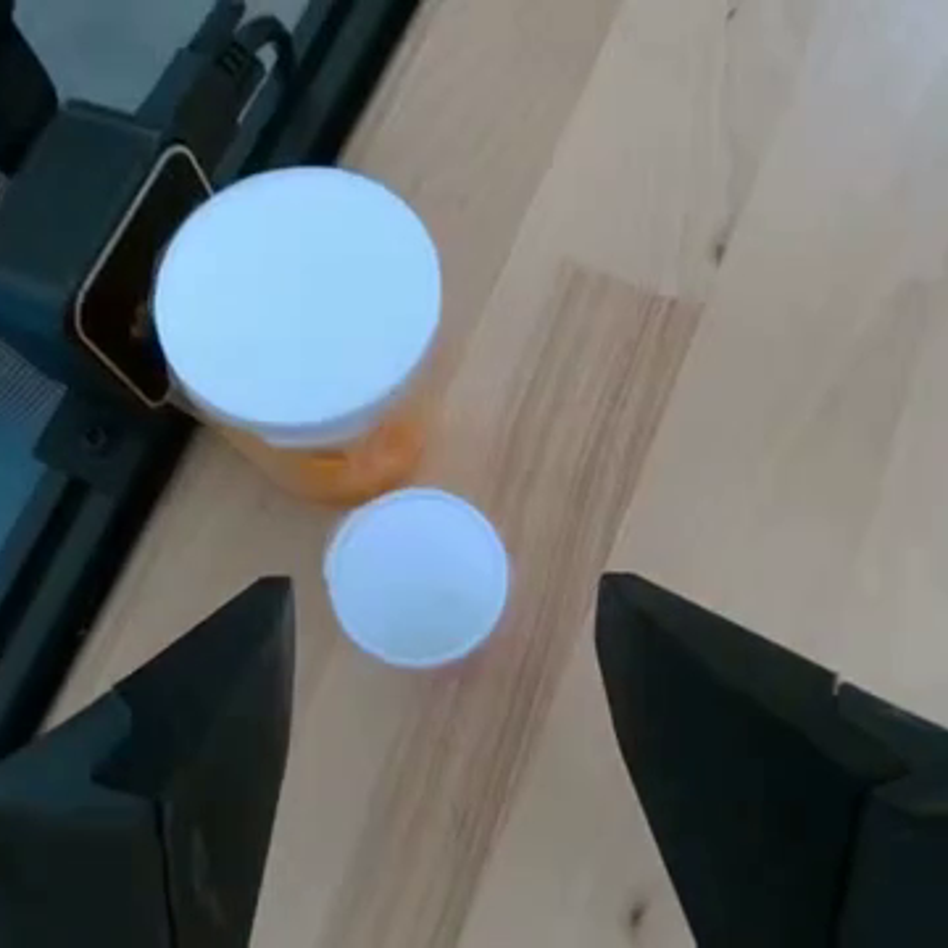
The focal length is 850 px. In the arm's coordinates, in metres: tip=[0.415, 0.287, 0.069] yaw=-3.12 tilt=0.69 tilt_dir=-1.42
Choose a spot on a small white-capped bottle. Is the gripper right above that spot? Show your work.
Small white-capped bottle: pixel (417, 572)
Spot straight below the gripper: (465, 626)
Error right in the picture: about -0.007 m
Error up in the picture: about 0.008 m
Picture right, in the arm's axes = (cos(yaw), sin(yaw)) = (cos(-3.12), sin(-3.12)) = (-1.000, -0.022)
Picture up, in the arm's axes = (-sin(yaw), cos(yaw)) = (0.022, -1.000)
Move = error right * picture right + error up * picture up = -0.007 * (-1.000, -0.022) + 0.008 * (0.022, -1.000) = (0.007, -0.008) m
New position = tip + move = (0.415, 0.287) + (0.007, -0.008) = (0.422, 0.279) m
Distance to move = sqrt(0.007^2 + (-0.008)^2) = 0.011 m
Lined up (within 0.02 m)? 0.011 < 0.02, so yes
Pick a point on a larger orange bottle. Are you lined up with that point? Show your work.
Larger orange bottle: pixel (301, 333)
Spot straight below the gripper: (465, 626)
Error right in the picture: about -0.024 m
Error up in the picture: about 0.045 m
Picture right, in the arm's axes = (cos(yaw), sin(yaw)) = (cos(-3.12), sin(-3.12)) = (-1.000, -0.022)
Picture up, in the arm's axes = (-sin(yaw), cos(yaw)) = (0.022, -1.000)
Move = error right * picture right + error up * picture up = -0.024 * (-1.000, -0.022) + 0.045 * (0.022, -1.000) = (0.025, -0.044) m
New position = tip + move = (0.415, 0.287) + (0.025, -0.044) = (0.440, 0.243) m
Distance to move = sqrt(0.025^2 + (-0.044)^2) = 0.051 m
Lined up (within 0.02 m)? 0.051 >= 0.02, so no
